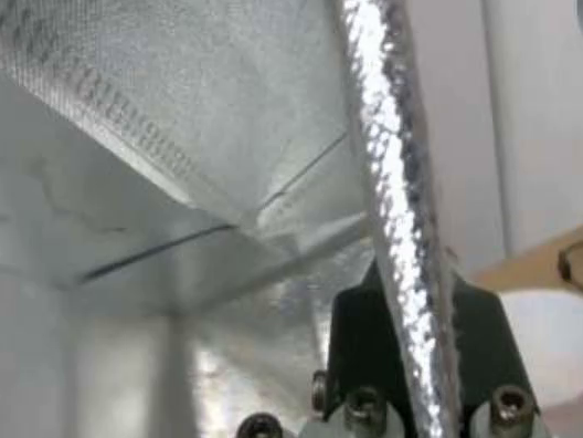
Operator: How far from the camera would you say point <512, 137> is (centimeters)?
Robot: 136 cm
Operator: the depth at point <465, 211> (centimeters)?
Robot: 143 cm
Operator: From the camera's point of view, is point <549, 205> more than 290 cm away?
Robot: No
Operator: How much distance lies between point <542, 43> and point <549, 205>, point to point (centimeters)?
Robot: 30 cm
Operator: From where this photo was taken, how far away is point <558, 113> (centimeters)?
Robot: 117 cm
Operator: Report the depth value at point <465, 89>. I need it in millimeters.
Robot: 1381 mm
